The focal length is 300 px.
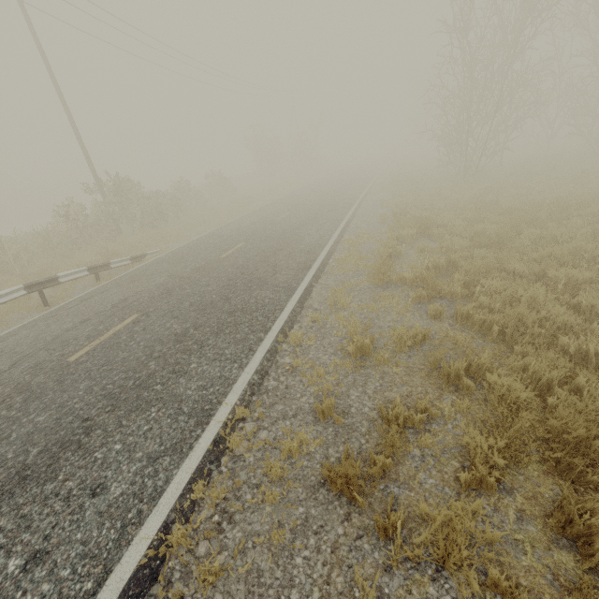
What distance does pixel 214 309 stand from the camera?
6.91 meters

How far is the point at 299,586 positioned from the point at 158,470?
6.27 feet

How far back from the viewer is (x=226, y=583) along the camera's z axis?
2.55 meters

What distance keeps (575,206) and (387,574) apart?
43.6ft

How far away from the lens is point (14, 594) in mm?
2516

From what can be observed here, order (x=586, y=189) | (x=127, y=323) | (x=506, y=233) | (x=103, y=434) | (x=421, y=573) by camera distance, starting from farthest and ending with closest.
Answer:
(x=586, y=189) → (x=506, y=233) → (x=127, y=323) → (x=103, y=434) → (x=421, y=573)

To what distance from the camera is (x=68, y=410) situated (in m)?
4.43

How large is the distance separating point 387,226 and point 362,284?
223 inches

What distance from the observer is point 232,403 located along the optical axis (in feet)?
13.9

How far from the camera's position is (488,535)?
86.7 inches

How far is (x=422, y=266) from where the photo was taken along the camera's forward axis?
24.3ft

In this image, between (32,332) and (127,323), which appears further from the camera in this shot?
(32,332)

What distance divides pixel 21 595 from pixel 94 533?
1.84 ft

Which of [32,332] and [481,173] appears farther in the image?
[481,173]

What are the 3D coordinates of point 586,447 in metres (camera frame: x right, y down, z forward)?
(3.01, 1.56, 3.14)

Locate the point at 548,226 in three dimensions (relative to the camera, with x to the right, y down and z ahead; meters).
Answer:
(7.54, -2.22, 9.05)

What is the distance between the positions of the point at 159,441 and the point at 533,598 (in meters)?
3.85

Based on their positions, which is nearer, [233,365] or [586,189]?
[233,365]

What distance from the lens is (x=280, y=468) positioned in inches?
135

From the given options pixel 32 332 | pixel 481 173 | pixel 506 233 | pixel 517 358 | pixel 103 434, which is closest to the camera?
pixel 103 434

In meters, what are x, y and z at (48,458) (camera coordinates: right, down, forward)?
(-3.11, 1.96, 3.71)

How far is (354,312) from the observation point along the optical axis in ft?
21.0

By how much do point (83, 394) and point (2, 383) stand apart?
78.0 inches
